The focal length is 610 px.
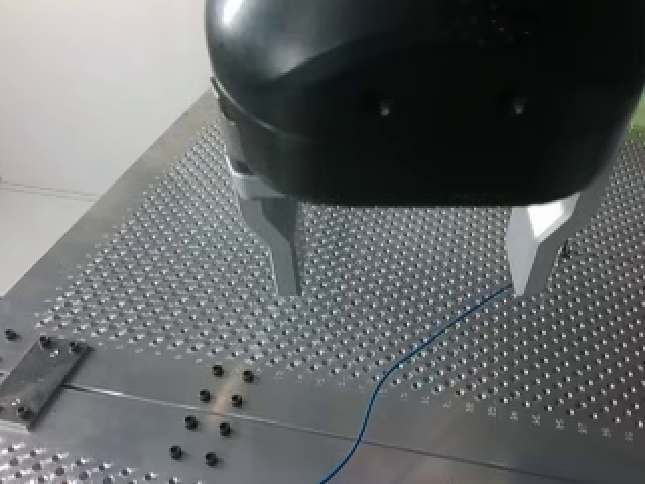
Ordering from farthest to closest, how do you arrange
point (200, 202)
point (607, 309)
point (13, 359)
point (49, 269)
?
point (200, 202)
point (49, 269)
point (607, 309)
point (13, 359)

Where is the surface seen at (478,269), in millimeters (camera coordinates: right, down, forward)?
(183, 32, 706)

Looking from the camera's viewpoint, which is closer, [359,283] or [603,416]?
[603,416]

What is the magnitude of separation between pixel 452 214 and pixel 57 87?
144.4cm

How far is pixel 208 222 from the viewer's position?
30.68 inches

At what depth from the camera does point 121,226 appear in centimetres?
77.2

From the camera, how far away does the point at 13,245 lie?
1.891 m

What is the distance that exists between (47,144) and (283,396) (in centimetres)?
168.7

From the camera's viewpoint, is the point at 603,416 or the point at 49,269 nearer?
the point at 603,416

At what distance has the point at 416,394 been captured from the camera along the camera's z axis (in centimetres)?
55.8

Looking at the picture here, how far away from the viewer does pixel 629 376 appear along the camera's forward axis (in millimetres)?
576

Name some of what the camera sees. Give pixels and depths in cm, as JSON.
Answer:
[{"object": "plain metal strip", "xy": [259, 398], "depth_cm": 55.7}]

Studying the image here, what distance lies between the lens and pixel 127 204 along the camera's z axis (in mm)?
811

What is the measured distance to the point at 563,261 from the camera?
719 mm

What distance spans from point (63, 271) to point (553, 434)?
1.765 feet

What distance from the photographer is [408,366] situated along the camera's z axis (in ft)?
1.927

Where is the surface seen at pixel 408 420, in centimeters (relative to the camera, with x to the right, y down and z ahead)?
(7.6, 15.9, 53.6)

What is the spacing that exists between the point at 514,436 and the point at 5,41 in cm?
178.4
